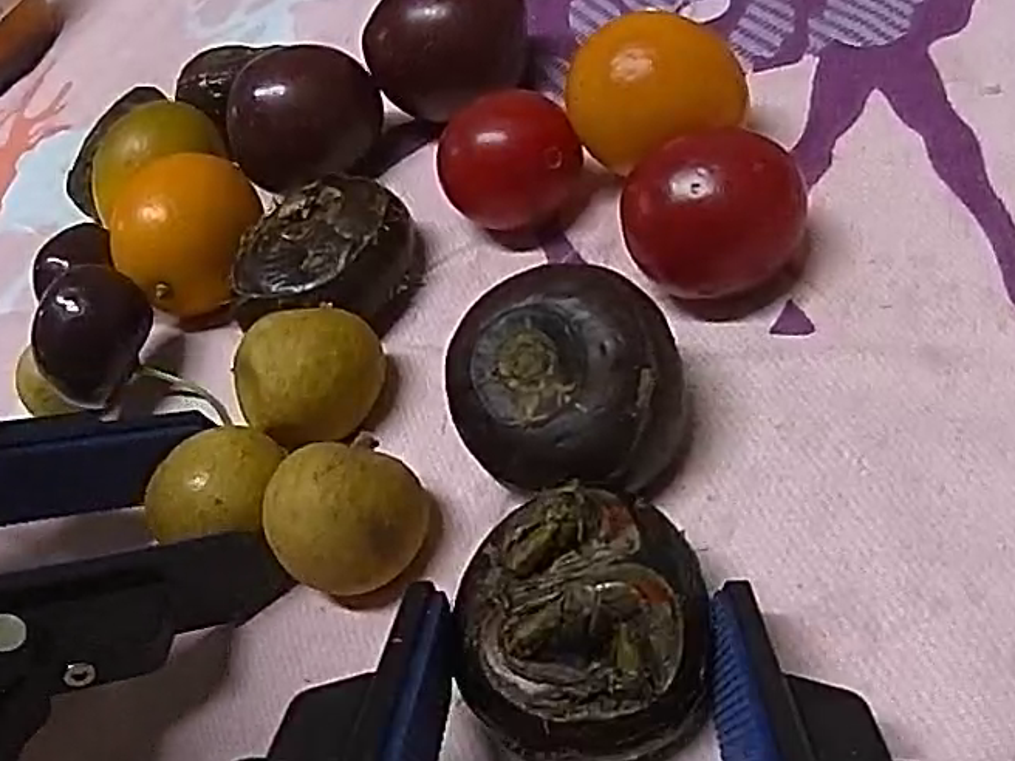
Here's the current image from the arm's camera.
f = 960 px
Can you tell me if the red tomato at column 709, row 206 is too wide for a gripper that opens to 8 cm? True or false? False
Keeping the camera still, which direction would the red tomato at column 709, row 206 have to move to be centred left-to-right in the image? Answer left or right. left
